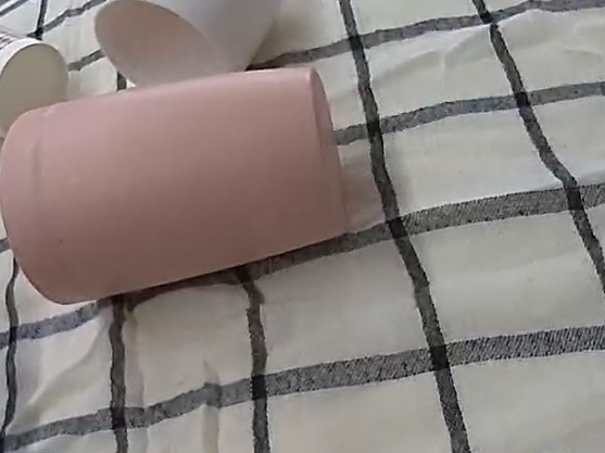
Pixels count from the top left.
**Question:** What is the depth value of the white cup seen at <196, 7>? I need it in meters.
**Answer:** 0.240m

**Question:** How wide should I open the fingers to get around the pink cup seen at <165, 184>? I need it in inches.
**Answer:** 2.5in

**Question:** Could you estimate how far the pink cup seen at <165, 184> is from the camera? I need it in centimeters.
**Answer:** 19.9cm

